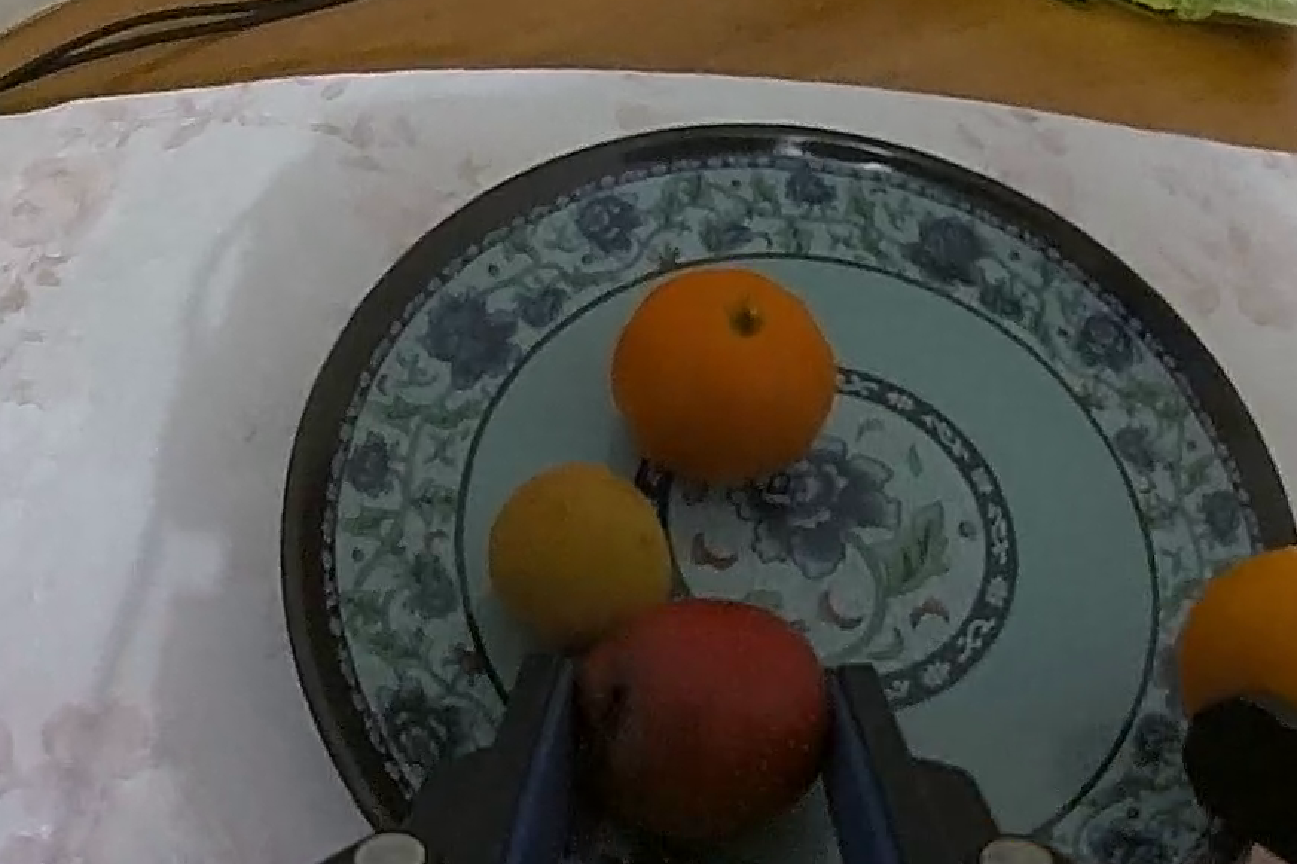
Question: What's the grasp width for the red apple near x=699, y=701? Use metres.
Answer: 0.030 m.

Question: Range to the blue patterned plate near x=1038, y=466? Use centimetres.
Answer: 16.3 cm.

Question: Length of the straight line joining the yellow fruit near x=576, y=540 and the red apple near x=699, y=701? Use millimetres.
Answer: 29 mm.

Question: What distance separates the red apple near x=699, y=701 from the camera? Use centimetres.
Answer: 10.3 cm.

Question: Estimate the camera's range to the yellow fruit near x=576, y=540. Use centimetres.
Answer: 12.0 cm.

